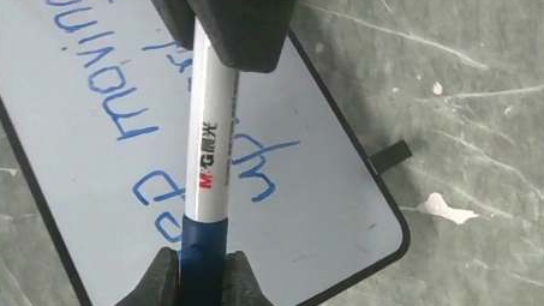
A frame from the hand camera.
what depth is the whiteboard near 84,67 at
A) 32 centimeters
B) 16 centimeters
A)
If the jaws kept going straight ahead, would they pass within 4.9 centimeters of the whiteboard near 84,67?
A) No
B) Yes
A)
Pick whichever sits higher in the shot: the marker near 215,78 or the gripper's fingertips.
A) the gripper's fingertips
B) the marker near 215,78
B)
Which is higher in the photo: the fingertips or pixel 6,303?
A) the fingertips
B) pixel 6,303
A)
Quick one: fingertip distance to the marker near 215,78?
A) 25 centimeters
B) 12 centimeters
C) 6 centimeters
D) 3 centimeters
C)
